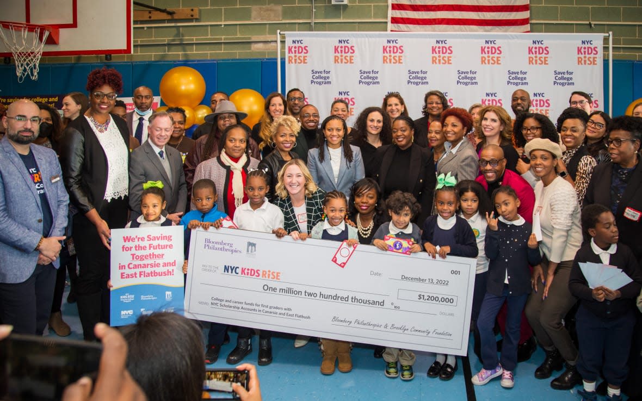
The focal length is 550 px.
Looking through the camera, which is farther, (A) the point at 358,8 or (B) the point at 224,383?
(A) the point at 358,8

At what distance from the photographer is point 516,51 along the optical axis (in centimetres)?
857

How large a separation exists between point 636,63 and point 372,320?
787cm

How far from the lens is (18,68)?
812 cm

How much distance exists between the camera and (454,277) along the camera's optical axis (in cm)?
421

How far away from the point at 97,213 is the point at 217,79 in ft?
20.0

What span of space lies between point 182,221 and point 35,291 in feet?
4.10

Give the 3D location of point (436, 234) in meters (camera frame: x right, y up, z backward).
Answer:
(0.93, -0.28, -4.41)

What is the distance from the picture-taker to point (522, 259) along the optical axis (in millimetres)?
4230

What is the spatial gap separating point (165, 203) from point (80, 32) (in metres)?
4.69

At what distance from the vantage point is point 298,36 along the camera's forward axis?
341 inches

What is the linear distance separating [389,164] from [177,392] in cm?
414

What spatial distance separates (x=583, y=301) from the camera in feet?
13.1

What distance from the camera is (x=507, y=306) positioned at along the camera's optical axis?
431 centimetres

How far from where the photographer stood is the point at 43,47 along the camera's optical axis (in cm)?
812

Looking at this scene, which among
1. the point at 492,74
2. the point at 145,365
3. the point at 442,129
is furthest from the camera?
the point at 492,74

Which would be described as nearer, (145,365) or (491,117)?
(145,365)

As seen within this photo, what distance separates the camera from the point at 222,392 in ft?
6.15

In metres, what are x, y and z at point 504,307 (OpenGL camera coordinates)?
(1.61, -0.94, -4.84)

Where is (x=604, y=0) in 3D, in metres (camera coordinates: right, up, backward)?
(4.97, 3.51, -9.65)

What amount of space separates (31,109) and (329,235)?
7.92ft

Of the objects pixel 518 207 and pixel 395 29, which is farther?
pixel 395 29

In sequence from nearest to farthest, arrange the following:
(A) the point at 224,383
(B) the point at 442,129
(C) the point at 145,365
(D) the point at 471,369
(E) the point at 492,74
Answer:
(C) the point at 145,365, (A) the point at 224,383, (D) the point at 471,369, (B) the point at 442,129, (E) the point at 492,74
